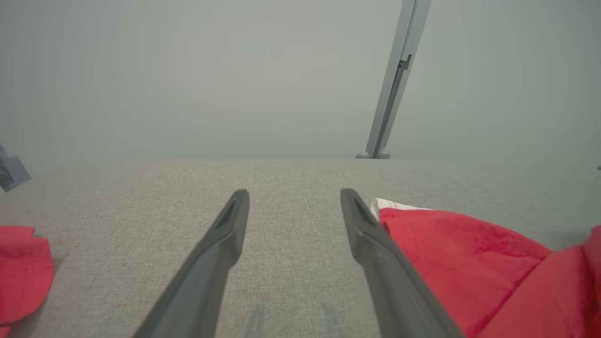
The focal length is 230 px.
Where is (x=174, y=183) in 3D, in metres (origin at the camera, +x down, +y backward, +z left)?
(0.004, -0.283, 0.156)

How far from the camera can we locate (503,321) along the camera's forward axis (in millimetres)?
135

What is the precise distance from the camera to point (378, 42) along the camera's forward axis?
1.745 feet

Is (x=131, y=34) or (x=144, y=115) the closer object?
(x=131, y=34)

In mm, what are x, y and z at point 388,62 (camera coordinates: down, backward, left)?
(-291, -563, -216)

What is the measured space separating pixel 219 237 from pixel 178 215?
0.603 feet

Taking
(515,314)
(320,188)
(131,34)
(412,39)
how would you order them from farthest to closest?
(412,39) → (131,34) → (320,188) → (515,314)

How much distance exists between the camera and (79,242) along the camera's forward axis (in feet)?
0.641

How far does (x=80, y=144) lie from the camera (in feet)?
1.868

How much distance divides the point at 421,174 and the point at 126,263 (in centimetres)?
36.6

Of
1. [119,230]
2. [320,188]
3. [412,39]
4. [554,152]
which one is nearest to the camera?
[119,230]

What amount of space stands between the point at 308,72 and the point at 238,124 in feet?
0.714

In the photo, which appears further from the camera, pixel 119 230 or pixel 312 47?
pixel 312 47

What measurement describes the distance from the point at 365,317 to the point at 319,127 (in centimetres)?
53.4

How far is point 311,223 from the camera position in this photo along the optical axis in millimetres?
230

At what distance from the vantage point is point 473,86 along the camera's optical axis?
62.3 cm

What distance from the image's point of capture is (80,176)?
295mm

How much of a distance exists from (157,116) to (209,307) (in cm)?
62.7

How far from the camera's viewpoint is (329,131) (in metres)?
0.644

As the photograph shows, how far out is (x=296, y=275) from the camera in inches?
7.10

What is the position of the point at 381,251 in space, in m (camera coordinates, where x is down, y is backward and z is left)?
(0.023, -0.073, -0.025)

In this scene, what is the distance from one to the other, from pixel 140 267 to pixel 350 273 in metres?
0.166

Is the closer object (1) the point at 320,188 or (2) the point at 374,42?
(1) the point at 320,188
